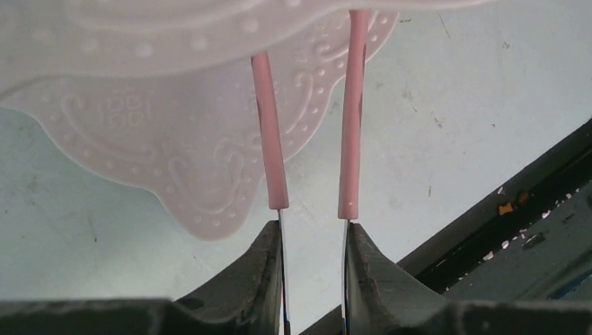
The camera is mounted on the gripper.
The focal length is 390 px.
Query: Tell me by how much the wavy tier located at [165, 149] is farther from the camera than the point at [426, 290]. [cm]
Result: Close to 10.3 centimetres.
Query: What's the z-distance of the point at [393, 280] from the camera in cm?
Result: The point at [393, 280] sits about 8.7 centimetres away.
Query: If I'm looking through this camera, how far away is the point at [265, 320] in cm?
Result: Maybe 8.4 centimetres.
Query: How far is the point at [89, 92] from me, looking through this camera in cm?
Result: Its depth is about 17.8 centimetres.
Query: what depth is the point at [88, 175] at
[cm]
Result: Approximately 19.1 centimetres.
Query: Let me know the depth of the point at [90, 172]. [cm]
Result: It's roughly 19.1 centimetres from the lens.
Query: Please tell me the depth of the point at [105, 294] as seen from the camera. [cm]
Result: Its depth is about 20.1 centimetres.
